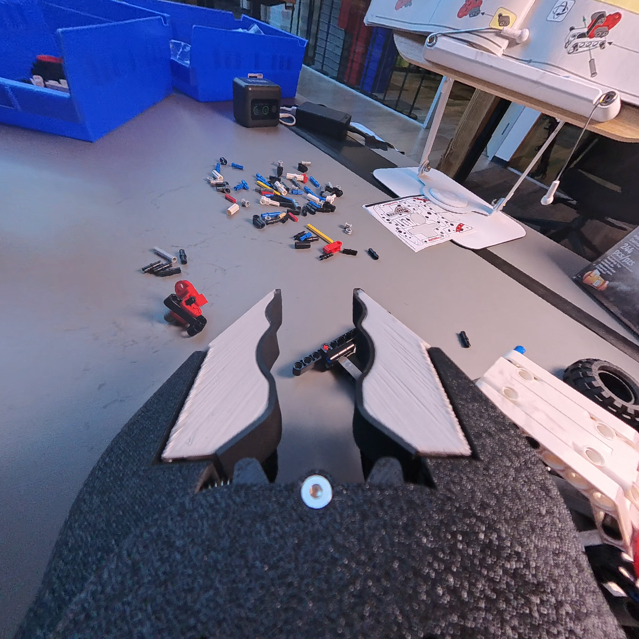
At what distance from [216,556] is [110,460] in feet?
0.117

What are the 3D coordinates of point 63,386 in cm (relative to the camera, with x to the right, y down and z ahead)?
(-15.3, 4.0, 16.1)

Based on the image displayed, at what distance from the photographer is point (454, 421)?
0.069 m

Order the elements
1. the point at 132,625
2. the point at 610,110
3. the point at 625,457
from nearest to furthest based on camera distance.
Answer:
the point at 132,625, the point at 625,457, the point at 610,110

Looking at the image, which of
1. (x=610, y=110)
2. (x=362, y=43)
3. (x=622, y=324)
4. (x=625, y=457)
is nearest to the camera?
(x=625, y=457)

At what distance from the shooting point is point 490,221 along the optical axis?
0.415 meters

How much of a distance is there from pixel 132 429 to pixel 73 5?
2.367 ft

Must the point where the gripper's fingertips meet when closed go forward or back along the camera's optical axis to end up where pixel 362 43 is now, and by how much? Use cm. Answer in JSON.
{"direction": "forward", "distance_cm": 371.3}

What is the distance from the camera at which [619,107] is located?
251 millimetres

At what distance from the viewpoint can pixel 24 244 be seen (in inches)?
8.71

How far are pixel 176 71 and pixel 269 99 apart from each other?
0.184m

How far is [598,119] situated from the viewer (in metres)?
0.263

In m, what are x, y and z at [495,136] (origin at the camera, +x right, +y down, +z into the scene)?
(1.953, -2.034, 2.977)

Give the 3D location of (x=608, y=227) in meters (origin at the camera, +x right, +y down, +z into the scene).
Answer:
(2.462, -0.784, 2.283)

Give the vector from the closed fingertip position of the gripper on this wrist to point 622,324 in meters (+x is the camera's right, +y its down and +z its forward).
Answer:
(0.354, 0.021, 0.161)

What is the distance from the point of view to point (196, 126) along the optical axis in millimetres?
436

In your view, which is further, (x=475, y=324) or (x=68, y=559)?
(x=475, y=324)

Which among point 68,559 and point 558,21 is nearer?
point 68,559

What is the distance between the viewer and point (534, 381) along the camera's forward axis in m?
0.123

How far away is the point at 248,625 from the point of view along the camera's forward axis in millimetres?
37

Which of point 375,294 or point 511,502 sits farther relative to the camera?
point 375,294

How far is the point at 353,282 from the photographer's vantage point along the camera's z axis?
0.270 meters

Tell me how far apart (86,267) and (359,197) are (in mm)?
330

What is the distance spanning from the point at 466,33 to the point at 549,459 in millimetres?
416

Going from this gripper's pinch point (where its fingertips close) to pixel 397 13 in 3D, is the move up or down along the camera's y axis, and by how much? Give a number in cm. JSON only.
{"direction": "up", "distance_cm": 36.3}

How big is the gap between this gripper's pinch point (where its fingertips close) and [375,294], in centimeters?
12.7

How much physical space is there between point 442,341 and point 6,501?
290 mm
